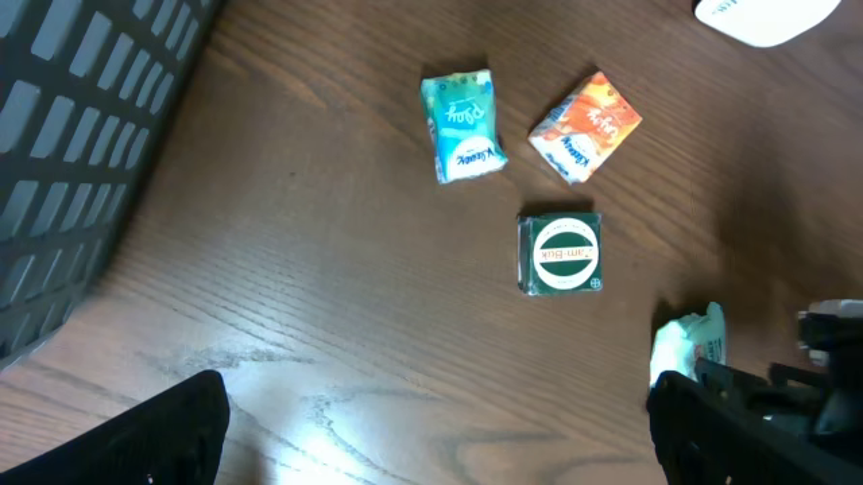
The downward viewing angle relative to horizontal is 79°.
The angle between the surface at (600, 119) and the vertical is 79°.
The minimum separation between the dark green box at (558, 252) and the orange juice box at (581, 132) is 1.0 in.
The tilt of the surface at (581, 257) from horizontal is 2°.
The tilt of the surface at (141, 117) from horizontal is 82°.
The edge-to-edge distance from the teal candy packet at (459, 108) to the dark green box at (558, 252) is 1.7 in.
